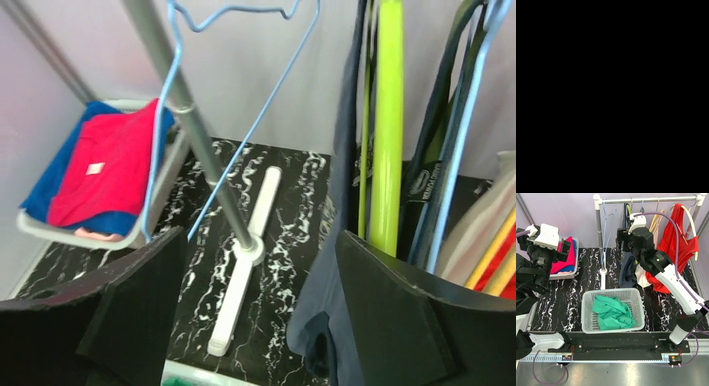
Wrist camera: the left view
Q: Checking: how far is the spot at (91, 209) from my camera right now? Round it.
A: 23 in.
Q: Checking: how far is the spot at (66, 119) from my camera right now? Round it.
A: 29 in.
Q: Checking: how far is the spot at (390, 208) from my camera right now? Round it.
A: 5 in.
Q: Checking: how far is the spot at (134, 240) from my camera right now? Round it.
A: 22 in.
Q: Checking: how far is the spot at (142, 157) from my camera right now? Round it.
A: 23 in.
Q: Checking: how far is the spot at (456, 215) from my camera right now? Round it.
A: 23 in.
